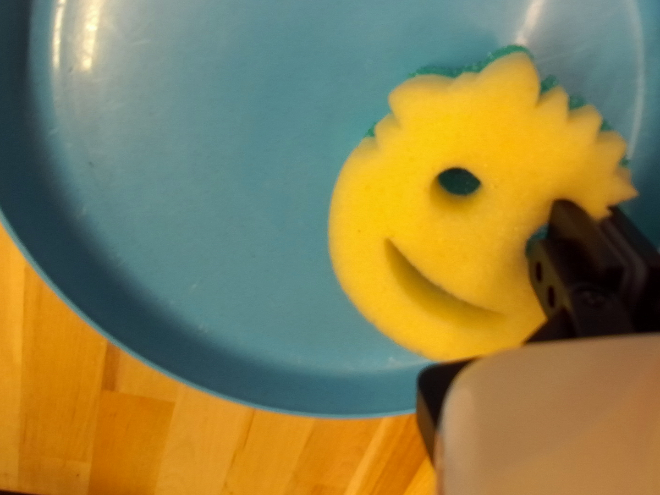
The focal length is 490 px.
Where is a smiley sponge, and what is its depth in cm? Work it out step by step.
Pixel: (483, 150)
Opposite edges: (378, 329), (555, 85)
Size in the image = sqrt((555 - 378)^2 + (329 - 85)^2) = 301 px
Physical size ≈ 9.4 cm
Depth = focal length * physical size / size in the image = 490 * 9.4 / 301 = 15.3 cm
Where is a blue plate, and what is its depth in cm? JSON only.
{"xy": [165, 117], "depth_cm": 17.5}
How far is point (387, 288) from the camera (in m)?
0.161
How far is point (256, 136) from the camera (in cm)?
18.1
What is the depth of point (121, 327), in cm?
19.6
